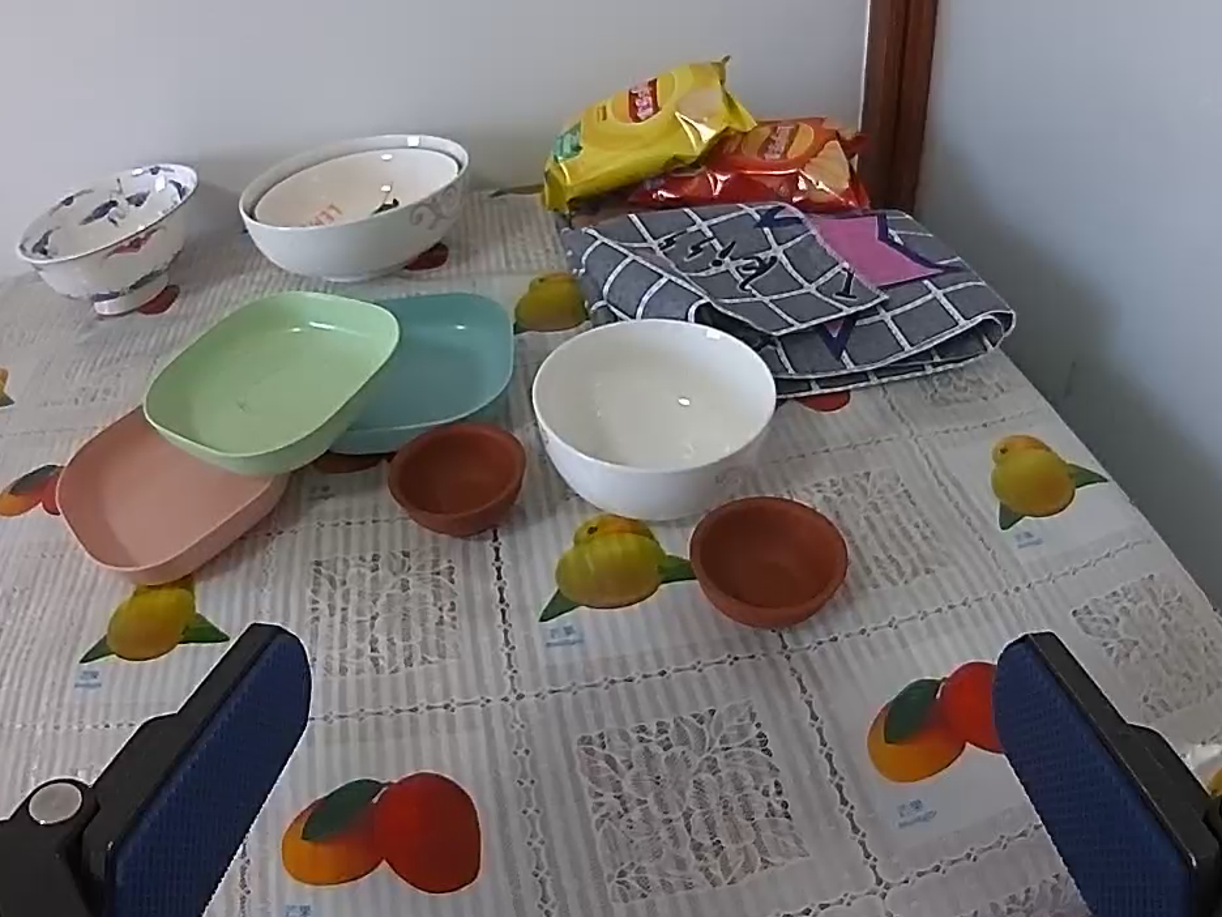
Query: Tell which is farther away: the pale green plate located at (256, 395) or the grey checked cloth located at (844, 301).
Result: The grey checked cloth is farther.
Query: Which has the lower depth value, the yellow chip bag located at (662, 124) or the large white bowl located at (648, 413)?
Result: Looks like the large white bowl.
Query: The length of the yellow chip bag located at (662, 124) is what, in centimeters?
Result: Probably 17 centimeters.
